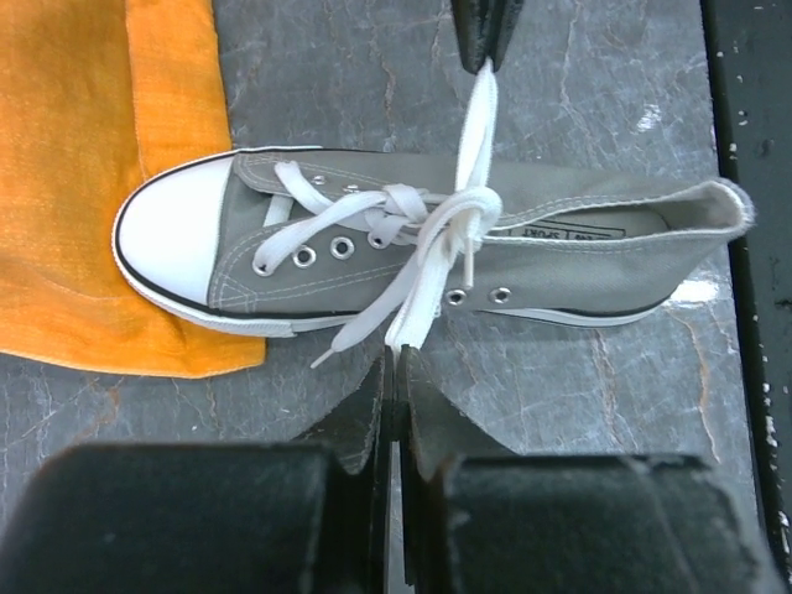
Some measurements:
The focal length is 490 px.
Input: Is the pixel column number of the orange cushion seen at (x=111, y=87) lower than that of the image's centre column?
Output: yes
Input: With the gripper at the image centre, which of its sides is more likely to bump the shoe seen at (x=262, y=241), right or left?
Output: left
